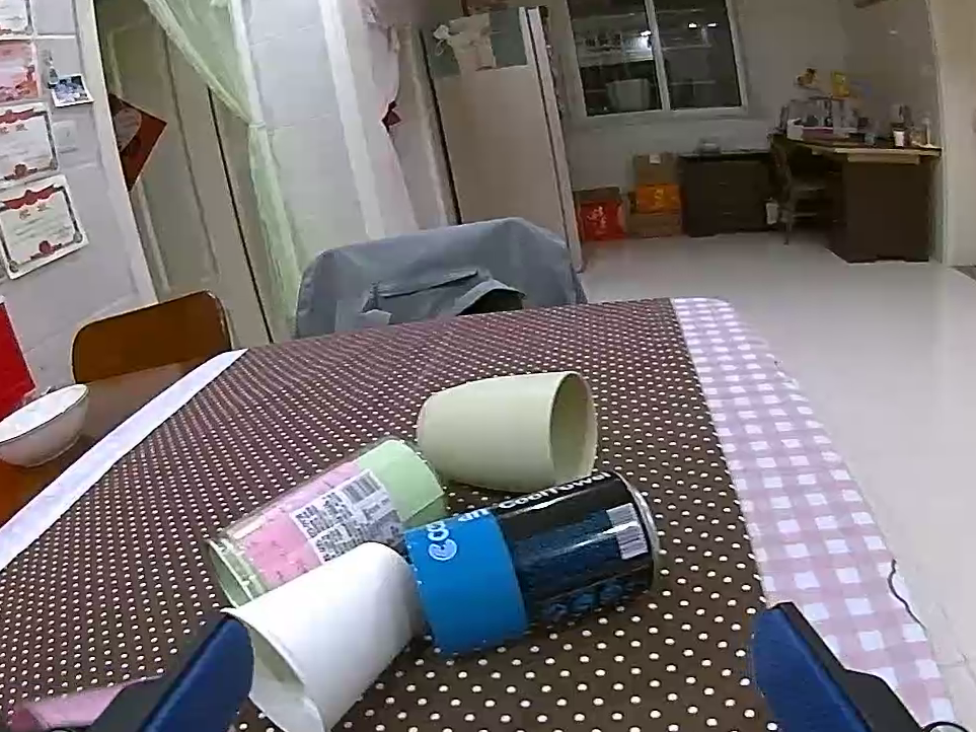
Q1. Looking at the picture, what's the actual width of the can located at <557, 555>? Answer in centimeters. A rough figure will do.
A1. 6 centimeters

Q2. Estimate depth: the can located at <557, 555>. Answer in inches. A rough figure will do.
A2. 11 inches

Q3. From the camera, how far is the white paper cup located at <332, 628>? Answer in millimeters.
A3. 254 millimeters

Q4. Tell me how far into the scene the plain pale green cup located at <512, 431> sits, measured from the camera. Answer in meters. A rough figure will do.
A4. 0.38 meters

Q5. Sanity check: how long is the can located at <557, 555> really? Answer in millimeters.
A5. 112 millimeters

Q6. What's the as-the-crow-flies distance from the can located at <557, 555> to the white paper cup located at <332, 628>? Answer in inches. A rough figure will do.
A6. 4 inches

